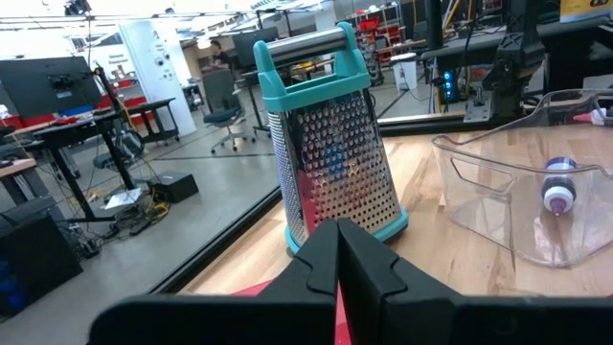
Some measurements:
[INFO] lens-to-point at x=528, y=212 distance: 0.3m
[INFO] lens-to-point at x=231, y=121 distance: 4.2m
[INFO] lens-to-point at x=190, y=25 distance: 5.0m
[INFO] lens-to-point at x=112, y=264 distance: 2.2m
